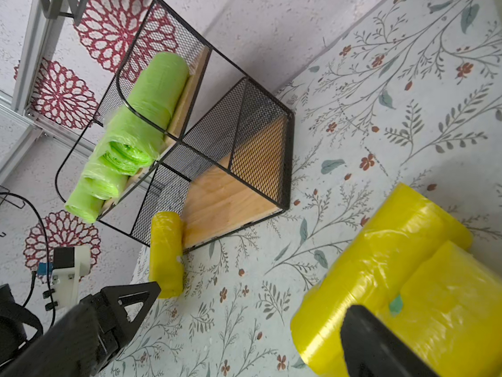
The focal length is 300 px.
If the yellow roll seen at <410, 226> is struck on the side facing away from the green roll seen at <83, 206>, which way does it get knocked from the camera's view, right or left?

left

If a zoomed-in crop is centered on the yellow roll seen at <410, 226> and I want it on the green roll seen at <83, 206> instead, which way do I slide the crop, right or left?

left

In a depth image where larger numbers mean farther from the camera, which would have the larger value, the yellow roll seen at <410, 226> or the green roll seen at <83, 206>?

the green roll

